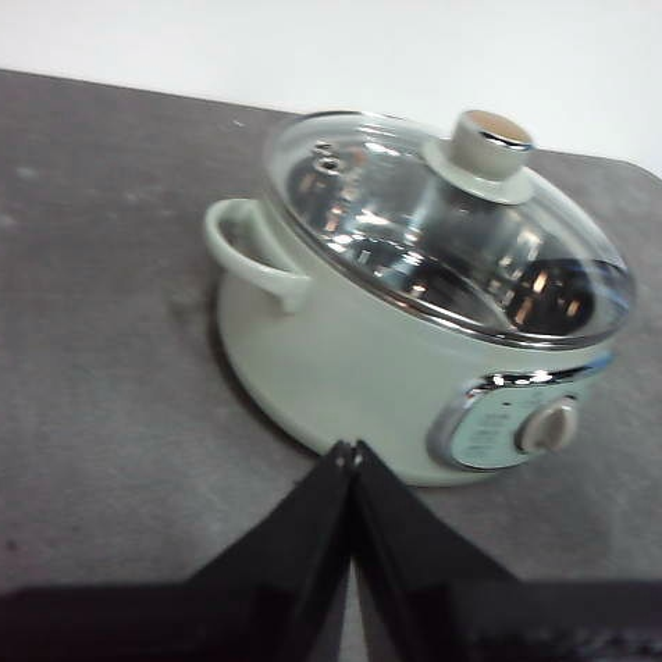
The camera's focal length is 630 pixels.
**Which direction, right or left, would you tug the knob located at 548,430 to get it nearer the middle of the image?
1: right 2: left**
2

**Claim one says the knob located at 548,430 is the smaller object; claim two says the pot located at 424,305 is the smaller object. Which is right, claim one or claim two?
1: claim two 2: claim one**
2

**Which thirds line would the knob located at 548,430 have to cross the centre of the frame to reach: right or left?
1: left 2: right**
1

